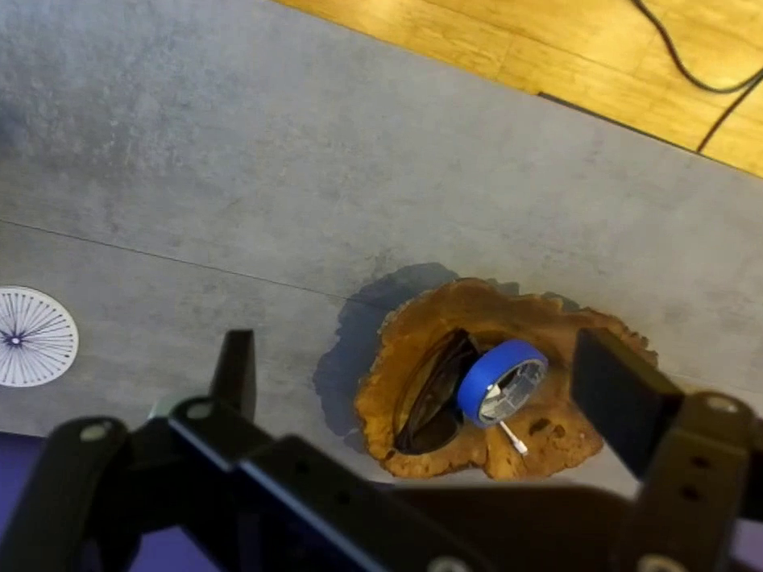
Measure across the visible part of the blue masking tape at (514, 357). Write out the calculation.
Real span ≈ 9.2 cm
Edges: (466, 415), (534, 348)
Span in the image = √((534 − 466)² + (415 − 348)²) = 95 px
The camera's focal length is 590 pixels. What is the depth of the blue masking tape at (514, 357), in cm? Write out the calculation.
Depth = focal length × real span / span in the image = 590 × 9.2 / 95 = 57.1 cm
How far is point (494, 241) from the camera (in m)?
0.559
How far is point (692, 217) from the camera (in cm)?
57.9
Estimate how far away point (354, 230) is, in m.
0.531
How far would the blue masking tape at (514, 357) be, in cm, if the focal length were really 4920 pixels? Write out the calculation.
Depth = focal length × real span / span in the image = 4920 × 9.2 / 95 = 476.5 cm
